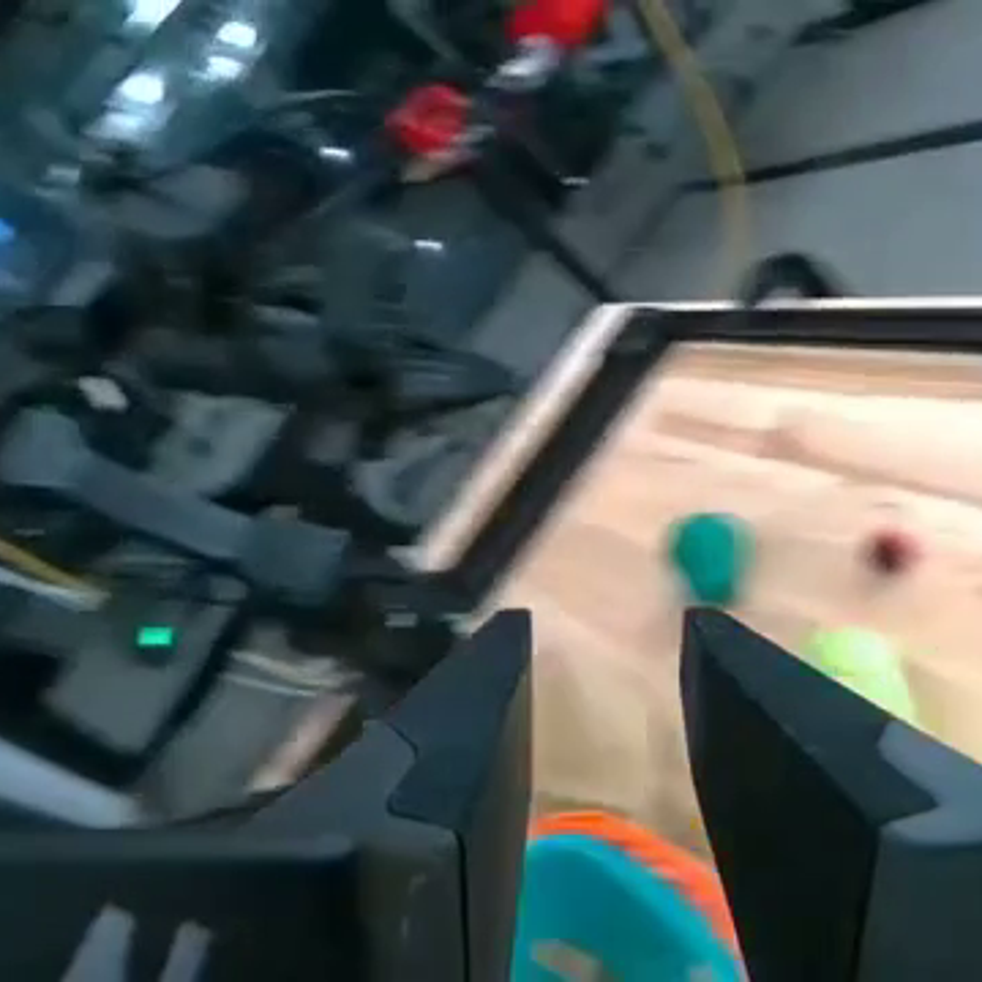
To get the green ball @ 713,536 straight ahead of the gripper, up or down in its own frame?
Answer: down
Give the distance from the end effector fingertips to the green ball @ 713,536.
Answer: 17.0 inches
